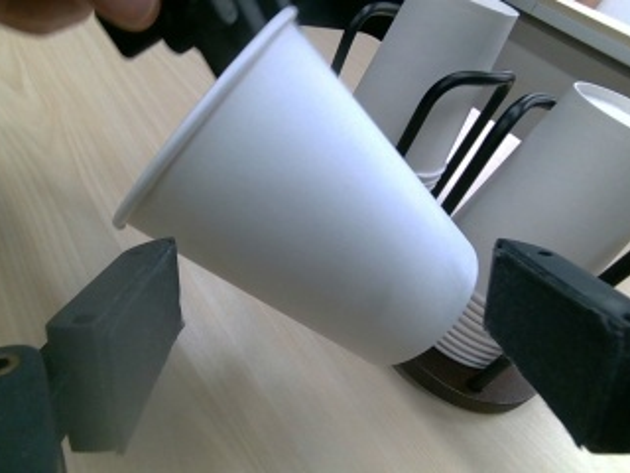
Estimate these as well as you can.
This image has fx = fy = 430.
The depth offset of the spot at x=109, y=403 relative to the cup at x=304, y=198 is -0.035 m.
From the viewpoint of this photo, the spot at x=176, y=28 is 0.110 m away.
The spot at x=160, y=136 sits 0.301 m from the camera.
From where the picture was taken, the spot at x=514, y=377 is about 0.232 m away.
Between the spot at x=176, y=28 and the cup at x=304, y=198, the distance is 0.058 m.
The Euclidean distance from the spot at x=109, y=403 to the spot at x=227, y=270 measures 0.053 m.
